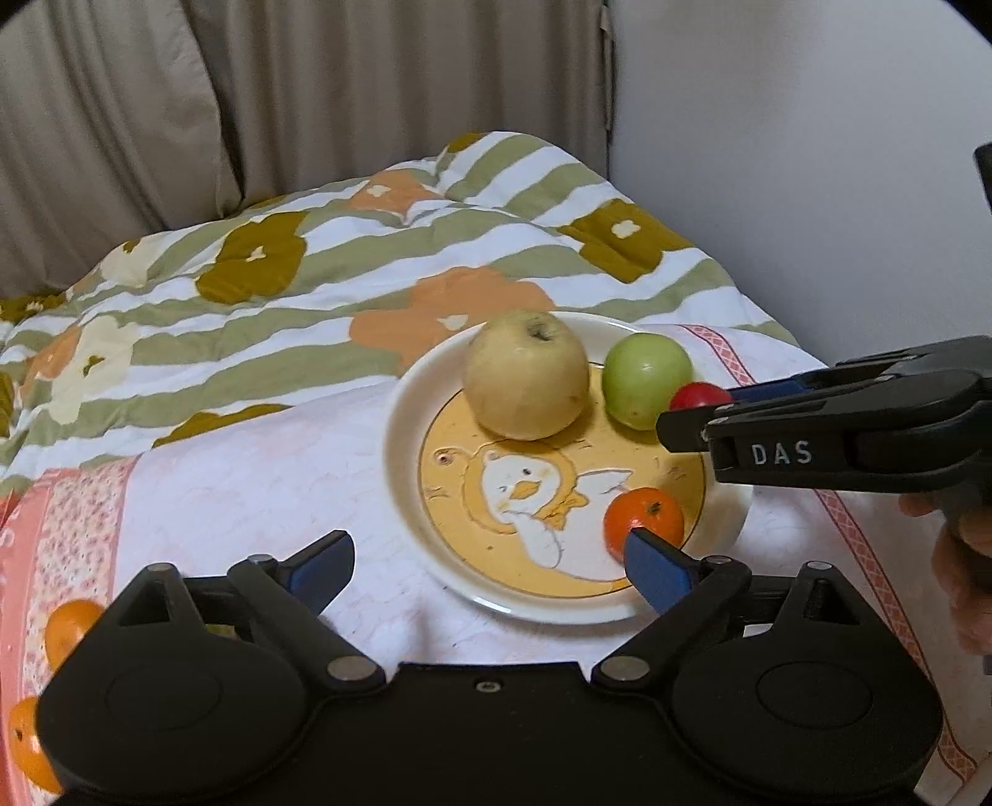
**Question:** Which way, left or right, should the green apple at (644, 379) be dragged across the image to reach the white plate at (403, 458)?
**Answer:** Left.

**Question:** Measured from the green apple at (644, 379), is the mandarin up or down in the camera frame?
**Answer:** Down.

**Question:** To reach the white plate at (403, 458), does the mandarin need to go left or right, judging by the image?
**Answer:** Left.

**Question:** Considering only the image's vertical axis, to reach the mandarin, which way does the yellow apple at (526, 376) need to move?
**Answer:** Down.

